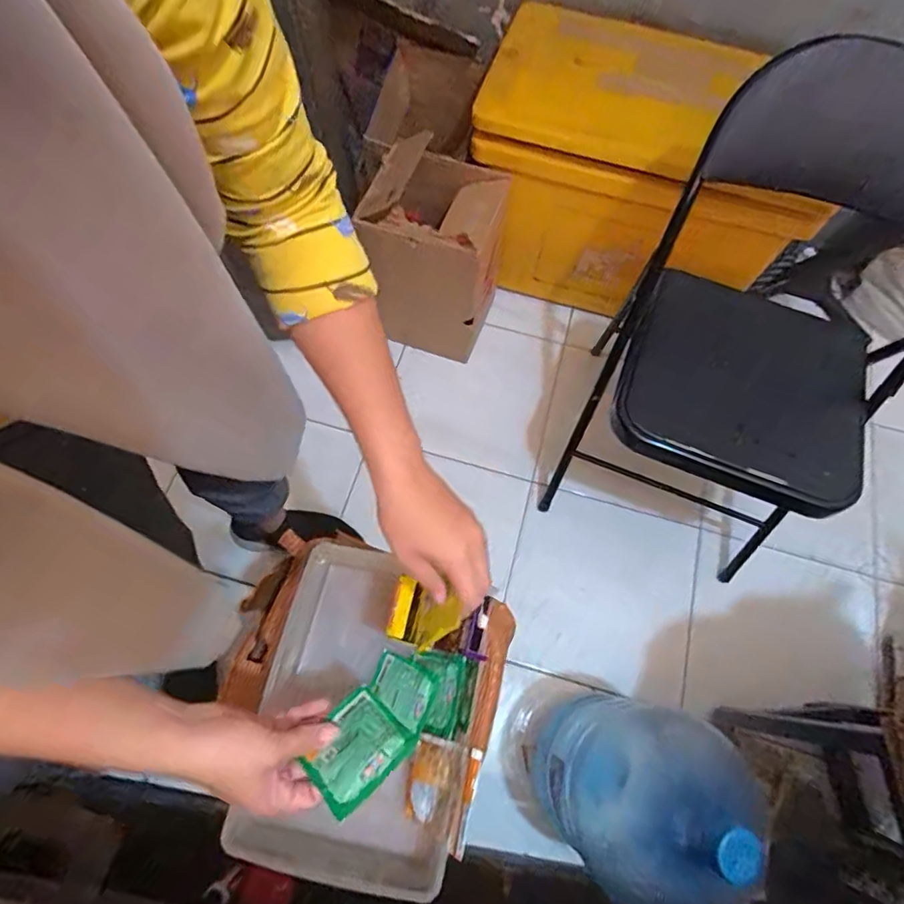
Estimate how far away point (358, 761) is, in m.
0.395
